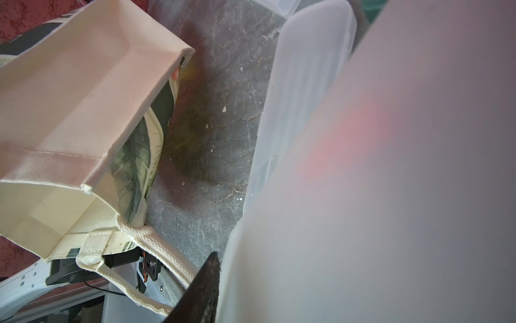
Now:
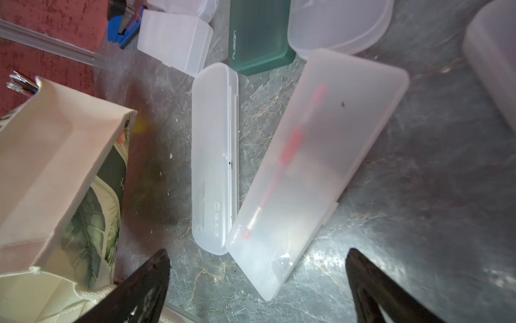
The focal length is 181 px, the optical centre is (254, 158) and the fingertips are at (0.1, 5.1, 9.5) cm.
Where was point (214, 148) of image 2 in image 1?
[294, 113]
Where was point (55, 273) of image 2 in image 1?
[103, 198]
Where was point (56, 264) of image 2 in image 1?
[105, 189]
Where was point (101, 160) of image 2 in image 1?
[157, 91]
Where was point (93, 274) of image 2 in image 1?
[134, 209]
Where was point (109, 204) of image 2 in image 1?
[156, 141]
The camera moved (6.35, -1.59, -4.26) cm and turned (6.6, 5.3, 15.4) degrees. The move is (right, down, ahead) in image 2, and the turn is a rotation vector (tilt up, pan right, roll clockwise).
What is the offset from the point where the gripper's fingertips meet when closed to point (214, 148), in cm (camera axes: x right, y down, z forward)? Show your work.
In image 1: (294, 113)
Lens distortion: small
Corrected for the turn = (294, 113) rotated by (-6.6, -5.3, -15.4) degrees = (266, 128)
Shift in x = 266 - 214 = 52 px
Pixels from centre = 266 - 254 = 12 px
Depth = (focal length · move right - pixels from centre · move ahead) / shift = (181 · 6.35 - 12 · (-4.26)) / 52 = (1149.35 - (-51.12)) / 52 = 1200.47 / 52 = 23.1 cm
Right of the camera = (x - centre x) · depth / focal length = (214 - 254) · 23.1 / 181 = -5.1 cm
Down from the camera = (y - centre y) · depth / focal length = (148 - 158) · 23.1 / 181 = -1.3 cm
Offset = (right, down, depth) - fingertips = (-5.1, -1.3, 23.1) - (0.1, 5.1, 9.5) = (-5.2, -6.4, 13.6) cm
Is that point where the fingertips would close? no
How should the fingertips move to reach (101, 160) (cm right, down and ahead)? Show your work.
In image 1: (157, 91)
Lens distortion: small
Corrected for the turn = (157, 91) rotated by (-6.6, -5.3, -15.4) degrees = (125, 141)
Shift in x = 125 - 101 = 24 px
Pixels from centre = 125 - 254 = -129 px
Depth = (focal length · move right - pixels from centre · move ahead) / shift = (181 · 6.35 - (-129) · (-4.26)) / 24 = (1149.35 - 549.54) / 24 = 599.81 / 24 = 25.0 cm
Right of the camera = (x - centre x) · depth / focal length = (101 - 254) · 25.0 / 181 = -21.1 cm
Down from the camera = (y - centre y) · depth / focal length = (160 - 158) · 25.0 / 181 = 0.3 cm
Offset = (right, down, depth) - fingertips = (-21.1, 0.3, 25.0) - (0.1, 5.1, 9.5) = (-21.2, -4.8, 15.5) cm
Is that point where the fingertips would close? no
